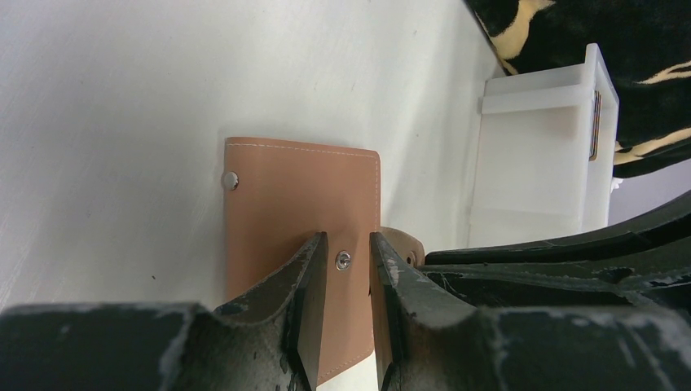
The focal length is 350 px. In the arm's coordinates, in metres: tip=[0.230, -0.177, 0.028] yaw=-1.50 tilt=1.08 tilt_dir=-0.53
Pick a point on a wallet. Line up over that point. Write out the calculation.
Wallet: pixel (301, 191)
Spot straight below the gripper: (334, 238)
Error right in the image ≈ -0.019 m
Error up in the image ≈ 0.021 m
Image right, in the arm's axes = (cos(yaw), sin(yaw)) = (cos(-1.50), sin(-1.50)) = (0.071, -0.997)
Image up, in the arm's axes = (-sin(yaw), cos(yaw)) = (0.997, 0.071)
Move = error right * image right + error up * image up = -0.019 * (0.071, -0.997) + 0.021 * (0.997, 0.071) = (0.020, 0.020) m
Target = tip + move = (0.230, -0.177) + (0.020, 0.020) = (0.250, -0.157) m
Distance to move = sqrt(0.020^2 + 0.020^2) = 0.028 m
Already lined up (within 0.02 m)? 0.028 >= 0.02, so no
